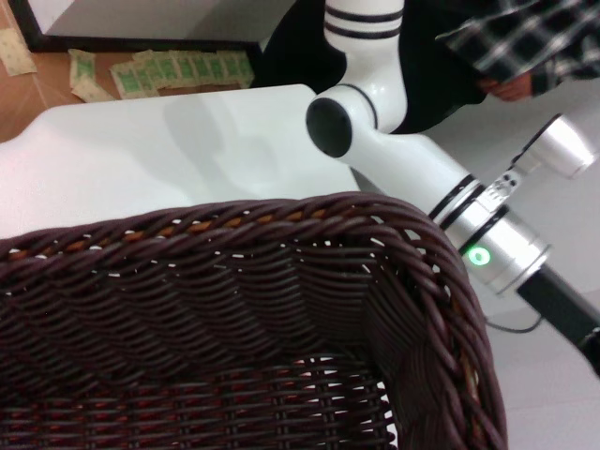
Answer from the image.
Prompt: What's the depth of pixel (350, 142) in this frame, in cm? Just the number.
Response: 50.2

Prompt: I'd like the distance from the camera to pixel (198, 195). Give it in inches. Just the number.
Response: 28.0

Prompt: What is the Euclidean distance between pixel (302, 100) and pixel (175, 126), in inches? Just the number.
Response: 11.0

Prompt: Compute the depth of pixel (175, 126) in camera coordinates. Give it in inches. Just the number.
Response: 28.3

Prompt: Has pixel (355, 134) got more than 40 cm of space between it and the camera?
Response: yes

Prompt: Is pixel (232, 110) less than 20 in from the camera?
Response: no

